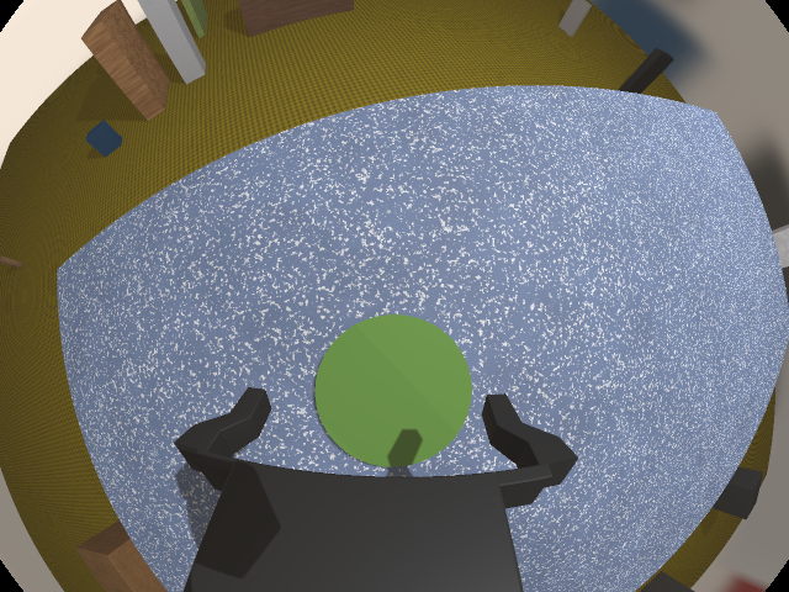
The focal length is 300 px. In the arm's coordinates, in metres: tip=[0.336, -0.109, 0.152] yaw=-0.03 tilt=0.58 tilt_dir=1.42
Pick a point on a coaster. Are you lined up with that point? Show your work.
Coaster: pixel (393, 390)
Where the gripper would land: (373, 388)
Offset right in the picture: about 0.013 m
Offset up in the picture: about -0.001 m
Picture right, in the arm's axes = (cos(yaw), sin(yaw)) = (cos(-0.03), sin(-0.03)) = (1.000, -0.030)
Picture up, in the arm's axes = (-sin(yaw), cos(yaw)) = (0.030, 1.000)
Move = offset right * picture right + offset up * picture up = 0.013 * (1.000, -0.030) + (-0.001) * (0.030, 1.000) = (0.013, -0.001) m
Target = tip + move = (0.336, -0.109) + (0.013, -0.001) = (0.349, -0.110) m
Length of the move = sqrt(0.013^2 + (-0.001)^2) = 0.013 m
Lined up (within 0.02 m)? 0.013 < 0.02, so yes
